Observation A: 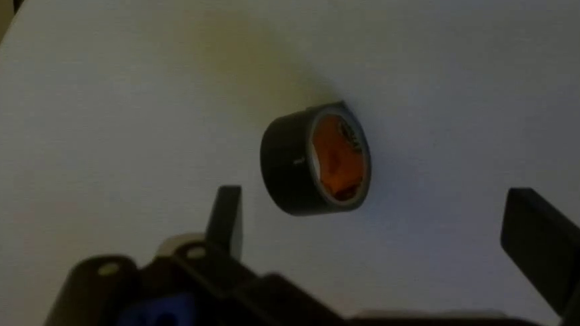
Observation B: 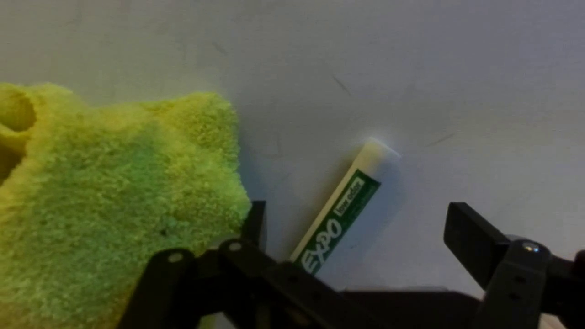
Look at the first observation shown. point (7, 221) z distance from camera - 53.4 cm.
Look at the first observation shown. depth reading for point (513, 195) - 15.6 cm.
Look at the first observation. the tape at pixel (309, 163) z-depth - 19.6 cm.
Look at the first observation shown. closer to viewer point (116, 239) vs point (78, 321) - Point (78, 321).
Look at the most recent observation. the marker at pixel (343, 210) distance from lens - 17.2 cm.
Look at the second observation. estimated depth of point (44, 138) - 10.1 cm.
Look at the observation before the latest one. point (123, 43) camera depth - 29.9 cm.
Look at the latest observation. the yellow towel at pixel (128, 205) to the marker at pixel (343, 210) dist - 10.0 cm.
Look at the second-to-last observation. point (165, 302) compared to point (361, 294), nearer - Point (165, 302).
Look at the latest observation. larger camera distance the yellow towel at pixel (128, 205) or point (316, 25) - Point (316, 25).
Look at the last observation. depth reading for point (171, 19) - 15.4 cm.
